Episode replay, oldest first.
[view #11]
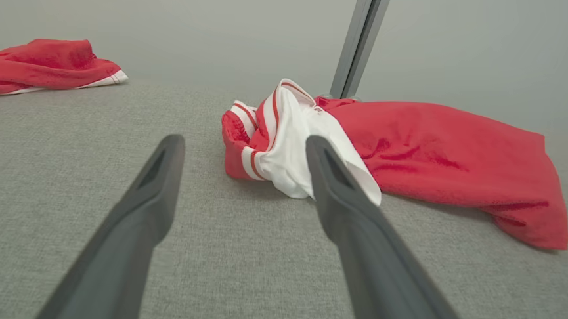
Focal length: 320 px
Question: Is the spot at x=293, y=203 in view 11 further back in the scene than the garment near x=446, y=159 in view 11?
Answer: no

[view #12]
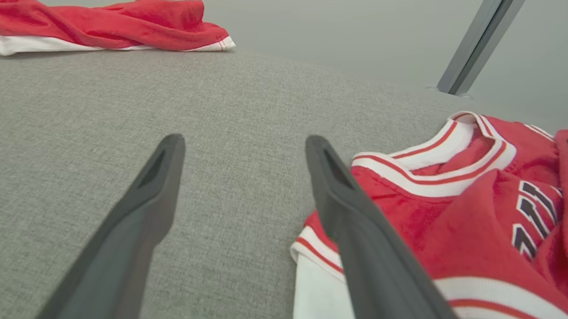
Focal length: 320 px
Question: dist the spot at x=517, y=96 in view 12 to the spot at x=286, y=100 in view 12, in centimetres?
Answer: roughly 61.1 cm

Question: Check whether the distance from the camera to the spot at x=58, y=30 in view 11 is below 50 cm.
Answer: no

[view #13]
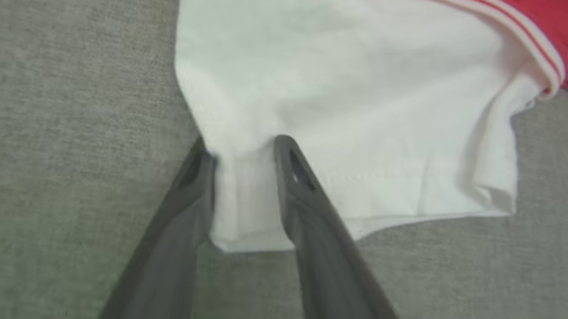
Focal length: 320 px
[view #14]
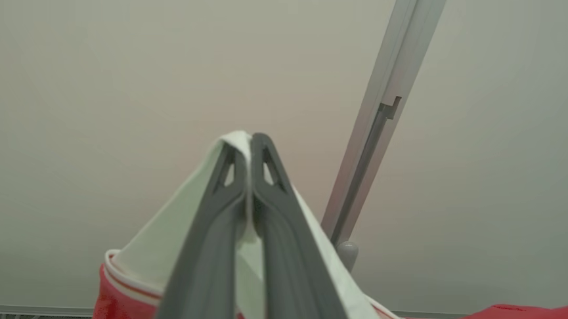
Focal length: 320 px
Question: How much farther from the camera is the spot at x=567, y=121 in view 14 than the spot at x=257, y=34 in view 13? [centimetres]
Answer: 43.9 cm

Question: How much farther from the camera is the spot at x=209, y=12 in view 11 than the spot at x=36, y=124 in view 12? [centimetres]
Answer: 41.1 cm

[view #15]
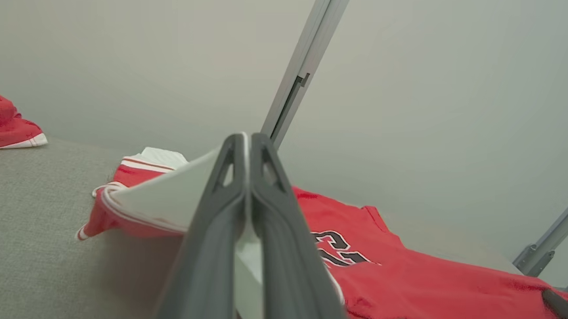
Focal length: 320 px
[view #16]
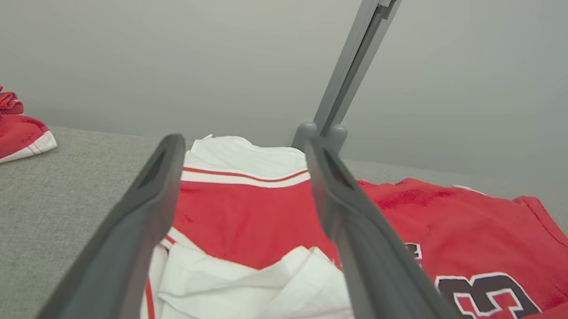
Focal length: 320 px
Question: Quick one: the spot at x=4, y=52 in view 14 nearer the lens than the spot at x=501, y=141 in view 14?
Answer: yes

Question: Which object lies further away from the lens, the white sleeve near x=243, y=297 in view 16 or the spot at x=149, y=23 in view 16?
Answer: the spot at x=149, y=23 in view 16

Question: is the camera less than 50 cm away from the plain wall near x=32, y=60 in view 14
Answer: yes

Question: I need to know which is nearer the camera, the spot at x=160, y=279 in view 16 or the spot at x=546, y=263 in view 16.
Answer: the spot at x=160, y=279 in view 16

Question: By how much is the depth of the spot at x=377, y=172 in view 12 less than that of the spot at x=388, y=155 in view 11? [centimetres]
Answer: 9.6 cm

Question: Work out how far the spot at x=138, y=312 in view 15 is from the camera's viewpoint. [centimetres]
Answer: roughly 26.3 cm

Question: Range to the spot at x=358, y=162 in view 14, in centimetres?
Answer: roughly 51.0 cm

